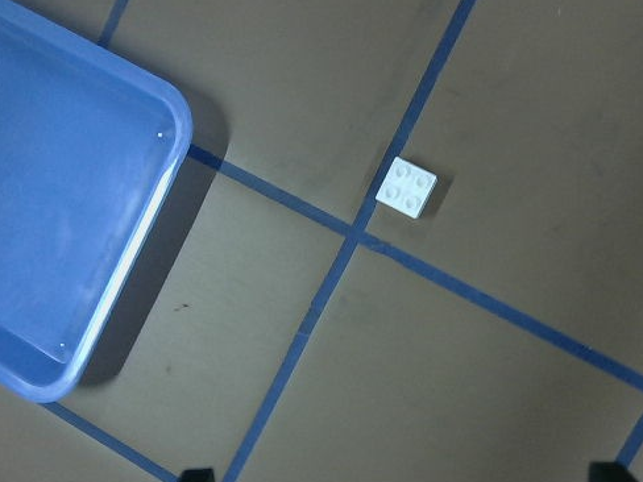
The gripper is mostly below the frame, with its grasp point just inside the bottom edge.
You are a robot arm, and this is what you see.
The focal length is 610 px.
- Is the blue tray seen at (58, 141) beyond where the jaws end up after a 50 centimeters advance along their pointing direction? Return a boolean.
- False
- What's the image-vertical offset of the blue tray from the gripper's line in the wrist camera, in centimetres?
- 11.5 centimeters up
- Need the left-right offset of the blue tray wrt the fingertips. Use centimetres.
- 24.7 centimeters to the left
